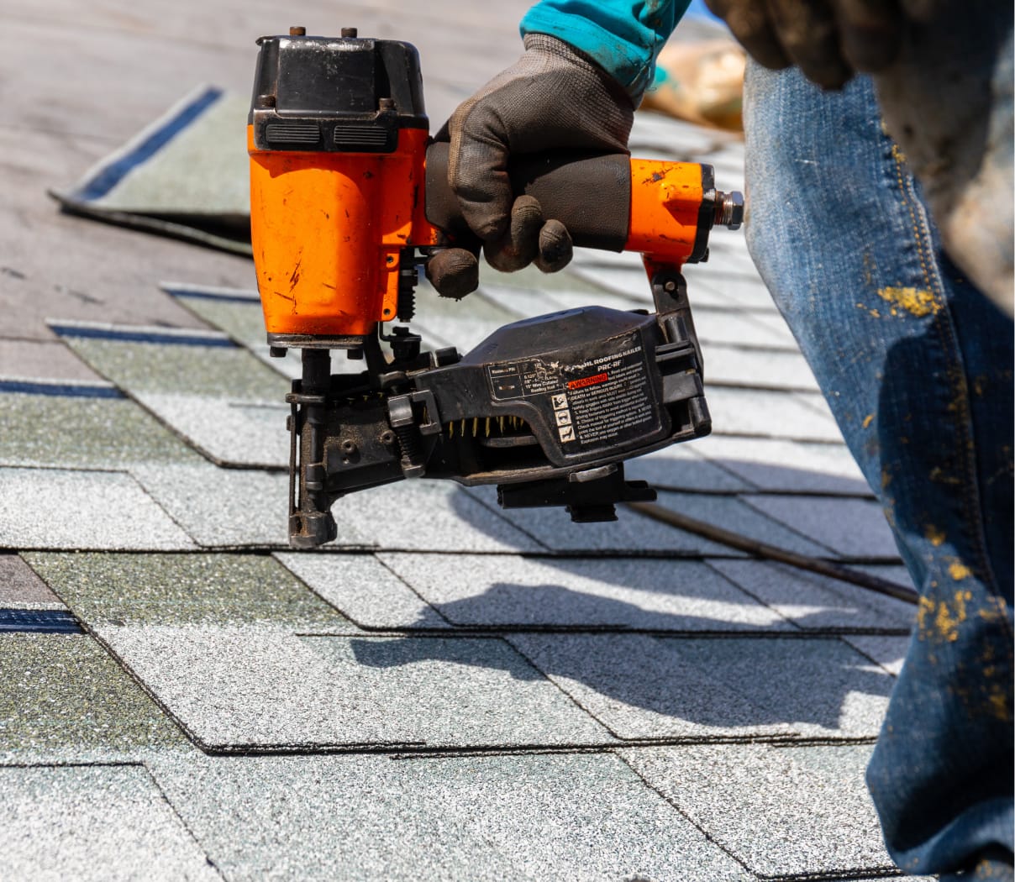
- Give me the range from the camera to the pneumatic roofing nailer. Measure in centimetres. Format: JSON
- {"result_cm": 94.6}
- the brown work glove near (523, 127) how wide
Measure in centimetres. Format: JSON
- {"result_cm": 9.1}
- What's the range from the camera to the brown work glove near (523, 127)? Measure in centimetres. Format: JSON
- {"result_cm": 92.6}
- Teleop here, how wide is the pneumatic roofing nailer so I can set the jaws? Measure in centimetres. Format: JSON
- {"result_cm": 25.3}
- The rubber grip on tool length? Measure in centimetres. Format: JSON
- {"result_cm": 10.5}
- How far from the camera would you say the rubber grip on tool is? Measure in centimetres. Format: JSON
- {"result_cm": 94.3}
